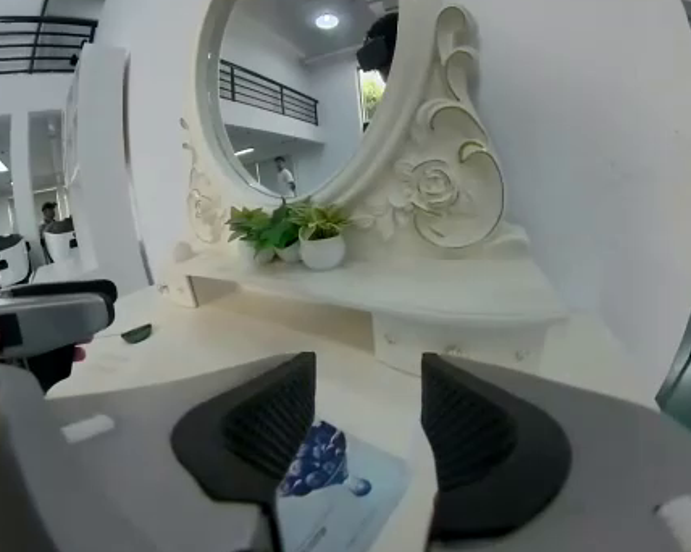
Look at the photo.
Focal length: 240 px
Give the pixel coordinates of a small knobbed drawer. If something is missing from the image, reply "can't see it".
(x=452, y=342)
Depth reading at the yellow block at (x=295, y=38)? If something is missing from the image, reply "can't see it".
can't see it
